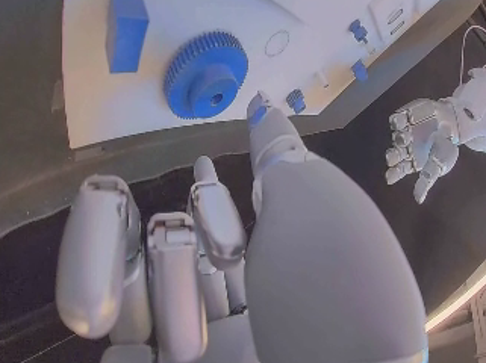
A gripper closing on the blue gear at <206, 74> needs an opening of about 58 mm.
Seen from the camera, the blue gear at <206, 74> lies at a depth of 116 mm.
